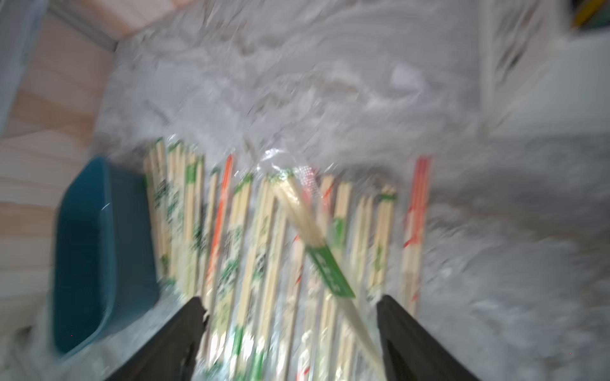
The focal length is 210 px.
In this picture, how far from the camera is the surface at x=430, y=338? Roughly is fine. 71 mm.
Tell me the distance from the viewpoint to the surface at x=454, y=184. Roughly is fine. 174 mm.
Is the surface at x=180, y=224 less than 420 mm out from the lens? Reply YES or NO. YES.
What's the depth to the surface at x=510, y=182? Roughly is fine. 159 mm.
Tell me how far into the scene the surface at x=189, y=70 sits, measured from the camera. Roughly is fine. 392 mm.
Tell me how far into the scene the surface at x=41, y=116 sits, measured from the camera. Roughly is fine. 504 mm.
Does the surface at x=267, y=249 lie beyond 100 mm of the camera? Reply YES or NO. YES.
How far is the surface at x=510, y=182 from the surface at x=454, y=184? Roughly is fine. 34 mm.
